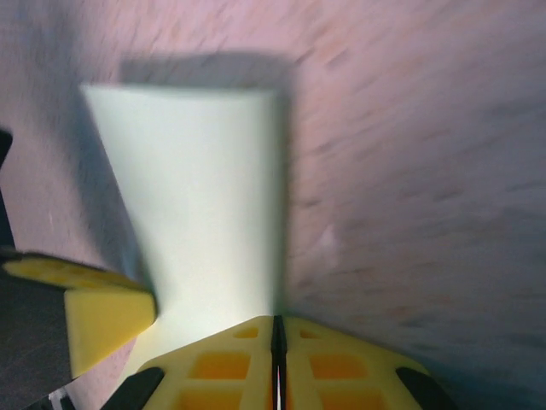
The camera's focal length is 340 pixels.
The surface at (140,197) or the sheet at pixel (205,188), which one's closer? Going with the sheet at pixel (205,188).
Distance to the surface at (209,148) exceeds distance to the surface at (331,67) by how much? Estimated 3.6 cm.
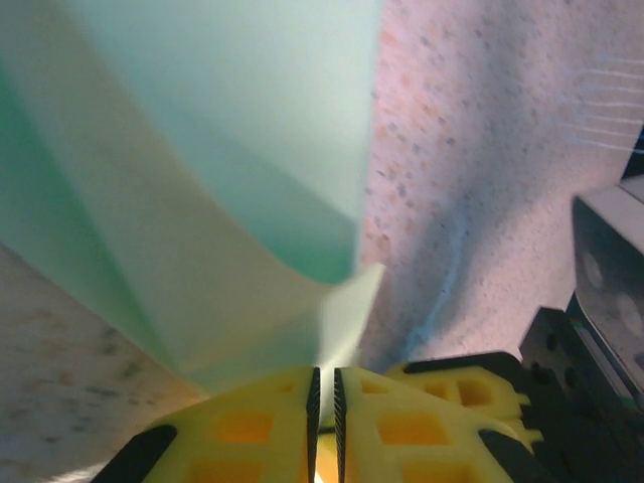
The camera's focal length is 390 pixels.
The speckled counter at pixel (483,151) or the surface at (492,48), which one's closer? Going with the surface at (492,48).
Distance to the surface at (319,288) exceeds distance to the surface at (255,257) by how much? Estimated 2.0 cm.
